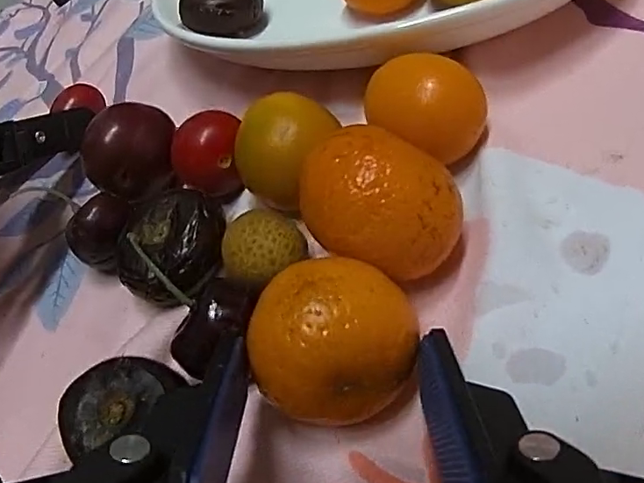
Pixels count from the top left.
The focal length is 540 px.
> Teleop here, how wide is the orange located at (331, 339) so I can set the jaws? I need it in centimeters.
Looks like 3.8 centimeters.
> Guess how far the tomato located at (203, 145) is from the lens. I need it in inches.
It's 7.1 inches away.
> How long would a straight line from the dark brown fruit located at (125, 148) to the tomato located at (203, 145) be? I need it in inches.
About 1.3 inches.
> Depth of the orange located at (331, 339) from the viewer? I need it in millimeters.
About 109 millimeters.
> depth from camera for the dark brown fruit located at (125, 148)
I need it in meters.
Estimated at 0.187 meters.
